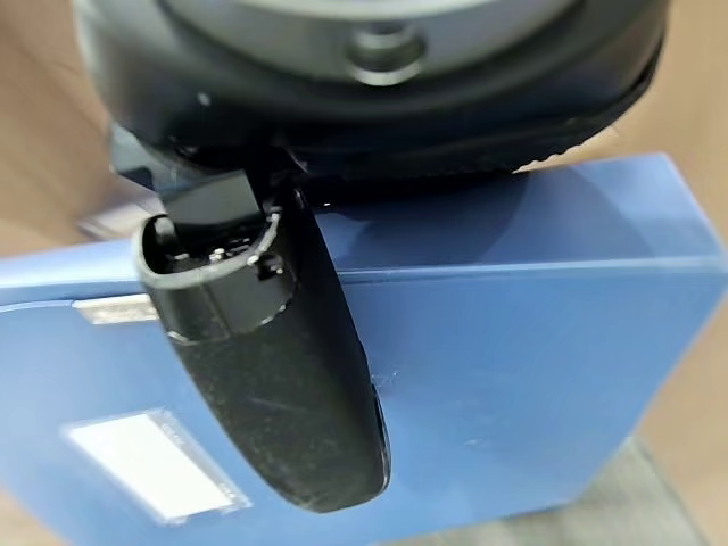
Between the spot at pixel 416,344 and the spot at pixel 261,394, the one that comes first in depth is the spot at pixel 261,394.
In camera coordinates, the spot at pixel 69,361 has a depth of 12 cm.
The spot at pixel 650,80 lies at roughly 7 cm from the camera.
Between the spot at pixel 499,463 and the spot at pixel 629,205, the nearer to the camera turns out to be the spot at pixel 629,205.
The spot at pixel 518,378 appears at a camera distance of 12 cm.
The estimated distance from the spot at pixel 518,378 to the spot at pixel 499,463 is 7 cm.
The distance separating the spot at pixel 416,344 and the spot at pixel 261,394 is roughly 6 cm.
